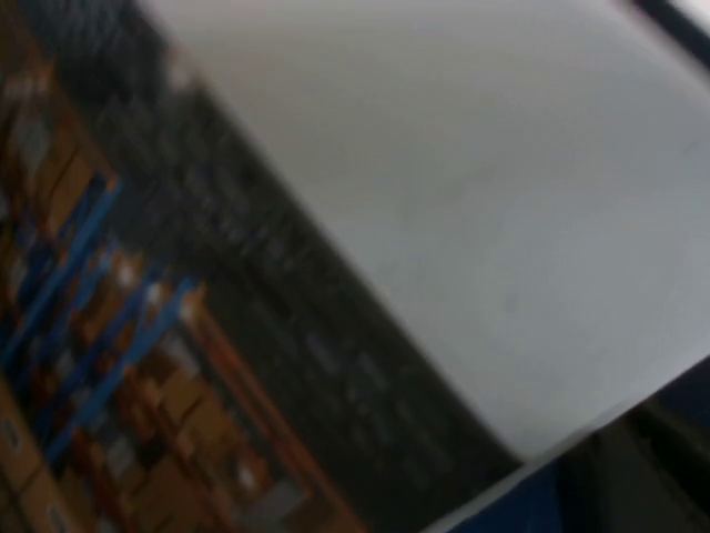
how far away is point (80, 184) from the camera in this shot 5.2 in.
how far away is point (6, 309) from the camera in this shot 6.0 in.
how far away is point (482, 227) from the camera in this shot 3.5 in.
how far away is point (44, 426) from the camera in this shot 5.8 in.
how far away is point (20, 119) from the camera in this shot 5.7 in.
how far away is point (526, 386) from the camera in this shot 3.5 in.
